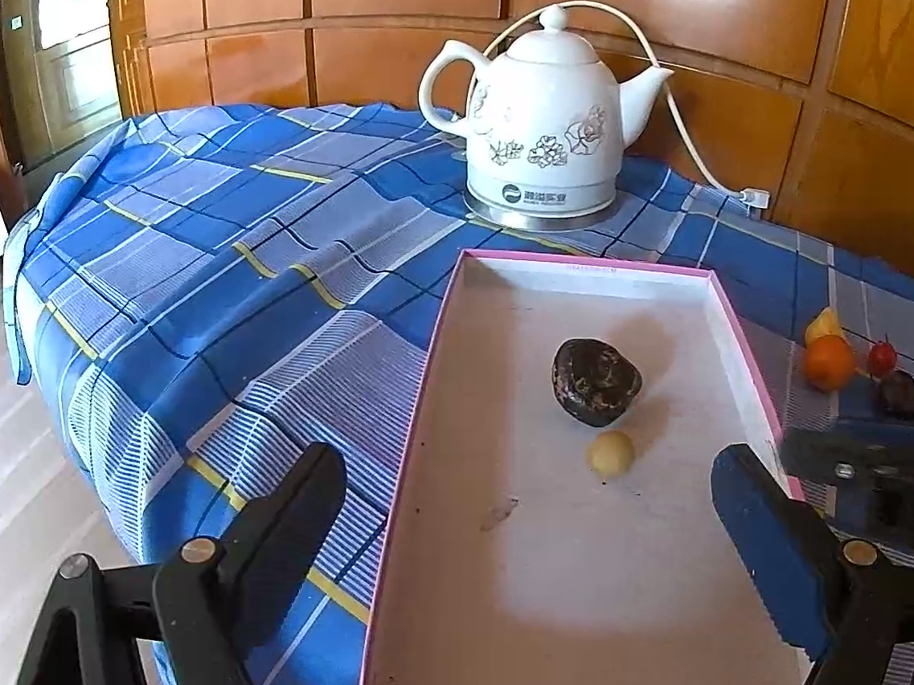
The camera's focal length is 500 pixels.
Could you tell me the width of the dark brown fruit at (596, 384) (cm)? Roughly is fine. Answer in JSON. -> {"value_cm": 5}
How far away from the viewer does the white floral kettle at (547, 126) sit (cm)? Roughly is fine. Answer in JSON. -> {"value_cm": 39}
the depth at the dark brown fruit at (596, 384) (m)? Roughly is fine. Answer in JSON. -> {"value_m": 0.26}
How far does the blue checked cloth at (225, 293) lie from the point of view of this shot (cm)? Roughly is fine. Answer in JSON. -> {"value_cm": 33}
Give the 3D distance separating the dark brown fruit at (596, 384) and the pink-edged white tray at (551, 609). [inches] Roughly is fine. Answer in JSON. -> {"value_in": 5}
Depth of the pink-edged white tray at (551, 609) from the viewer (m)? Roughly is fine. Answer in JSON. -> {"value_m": 0.18}
